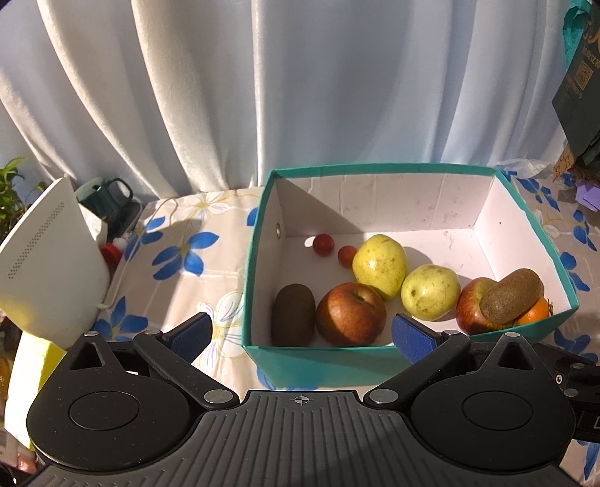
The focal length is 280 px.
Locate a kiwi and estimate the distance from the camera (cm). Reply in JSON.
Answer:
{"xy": [292, 315], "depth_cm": 25.7}

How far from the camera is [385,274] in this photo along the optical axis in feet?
0.884

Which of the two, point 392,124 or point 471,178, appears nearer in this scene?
point 471,178

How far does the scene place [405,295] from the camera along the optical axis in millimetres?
261

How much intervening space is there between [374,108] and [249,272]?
0.334m

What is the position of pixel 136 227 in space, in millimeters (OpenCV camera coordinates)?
(-285, -33, 431)

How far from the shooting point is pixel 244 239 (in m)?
0.385

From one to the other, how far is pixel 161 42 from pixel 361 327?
399mm

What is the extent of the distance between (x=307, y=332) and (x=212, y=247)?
0.199 m

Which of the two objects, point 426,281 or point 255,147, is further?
point 255,147

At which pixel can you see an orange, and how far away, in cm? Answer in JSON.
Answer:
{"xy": [534, 311], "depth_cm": 18.4}

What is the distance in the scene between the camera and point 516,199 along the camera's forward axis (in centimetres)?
24.4

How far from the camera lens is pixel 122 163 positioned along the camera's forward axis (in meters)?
0.416

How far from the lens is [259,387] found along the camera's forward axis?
0.806 ft

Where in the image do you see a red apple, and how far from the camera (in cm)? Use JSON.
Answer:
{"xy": [350, 315], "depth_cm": 23.3}

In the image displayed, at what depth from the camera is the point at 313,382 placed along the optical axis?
8.48 inches

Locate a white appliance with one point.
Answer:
(50,263)

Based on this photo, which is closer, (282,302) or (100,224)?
(282,302)

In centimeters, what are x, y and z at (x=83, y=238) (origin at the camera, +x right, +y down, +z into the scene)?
(-30.9, -1.2, 31.4)

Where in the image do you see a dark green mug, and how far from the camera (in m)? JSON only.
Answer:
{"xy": [107, 193], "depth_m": 0.413}

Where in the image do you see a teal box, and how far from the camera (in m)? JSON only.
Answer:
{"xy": [323, 361], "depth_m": 0.178}

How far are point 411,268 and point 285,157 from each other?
25.3 centimetres

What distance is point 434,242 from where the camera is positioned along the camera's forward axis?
347 mm
